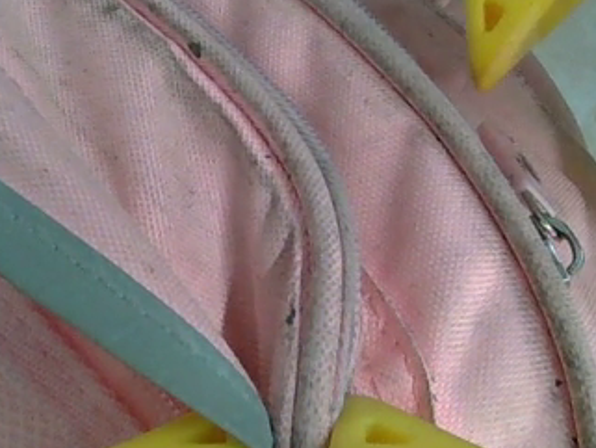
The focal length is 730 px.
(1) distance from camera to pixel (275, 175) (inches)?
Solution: about 4.1 in
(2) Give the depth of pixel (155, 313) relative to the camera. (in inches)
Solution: about 3.5 in
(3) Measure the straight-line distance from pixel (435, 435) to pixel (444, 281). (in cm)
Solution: about 3.2 cm
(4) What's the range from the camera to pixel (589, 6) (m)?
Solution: about 0.384 m
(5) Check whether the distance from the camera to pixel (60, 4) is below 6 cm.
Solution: no
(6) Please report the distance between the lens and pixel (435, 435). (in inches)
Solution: about 3.2 in
